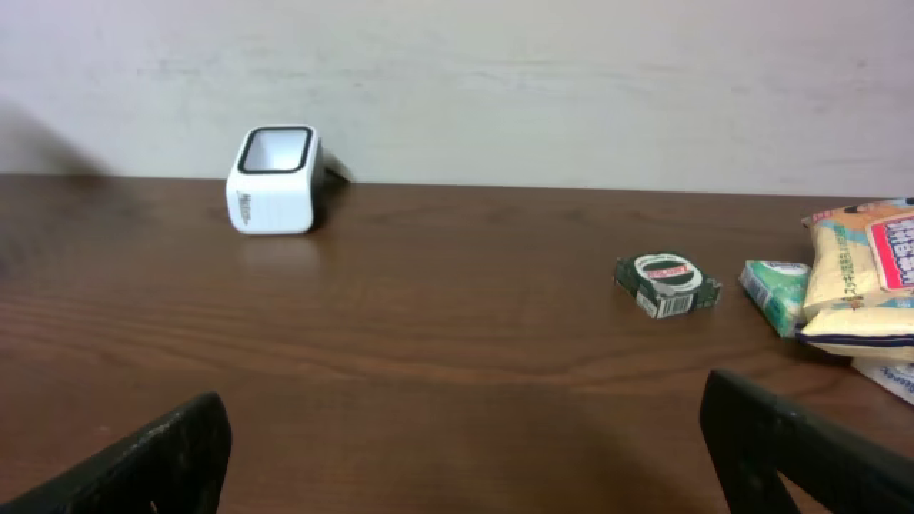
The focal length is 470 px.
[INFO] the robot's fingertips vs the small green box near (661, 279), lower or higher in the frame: lower
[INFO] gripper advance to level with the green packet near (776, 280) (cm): 27
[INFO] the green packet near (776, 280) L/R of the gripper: right
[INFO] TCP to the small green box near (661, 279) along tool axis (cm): 27
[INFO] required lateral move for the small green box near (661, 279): right
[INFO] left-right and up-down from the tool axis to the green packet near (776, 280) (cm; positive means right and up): 26, -10
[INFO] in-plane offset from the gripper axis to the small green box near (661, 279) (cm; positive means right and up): 17, -11
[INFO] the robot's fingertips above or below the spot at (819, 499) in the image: above
